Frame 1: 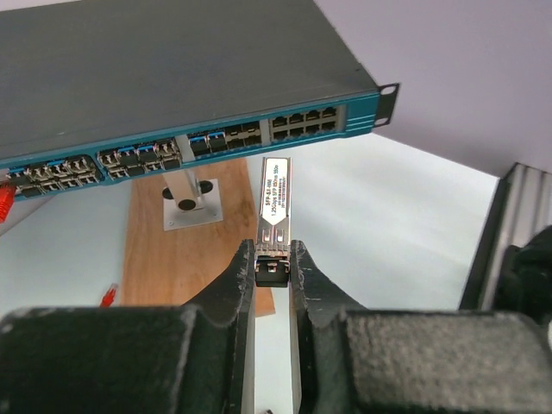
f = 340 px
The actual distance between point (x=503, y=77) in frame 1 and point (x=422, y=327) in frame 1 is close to 68.8 centimeters.
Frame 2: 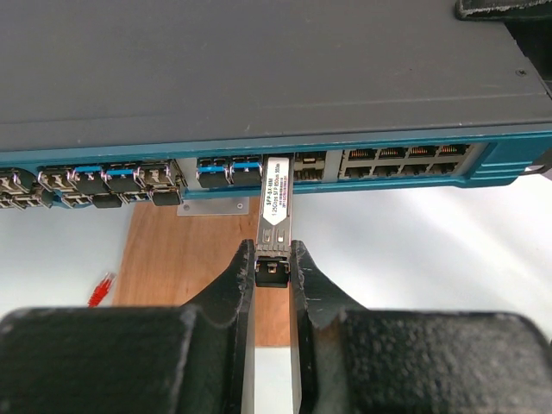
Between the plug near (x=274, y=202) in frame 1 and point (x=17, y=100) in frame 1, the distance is 28.2 centimeters.
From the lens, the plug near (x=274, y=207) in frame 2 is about 13.9 centimeters away.
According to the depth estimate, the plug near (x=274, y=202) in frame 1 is 13.9 centimeters from the camera.
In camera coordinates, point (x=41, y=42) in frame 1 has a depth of 34.9 centimeters.
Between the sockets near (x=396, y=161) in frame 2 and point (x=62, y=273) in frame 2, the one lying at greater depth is point (x=62, y=273) in frame 2.
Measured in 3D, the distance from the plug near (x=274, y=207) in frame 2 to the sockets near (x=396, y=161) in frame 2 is 6.4 centimeters.
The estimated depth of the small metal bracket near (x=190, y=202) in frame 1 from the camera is 52.9 centimeters.
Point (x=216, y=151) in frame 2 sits 14.2 centimeters from the camera.
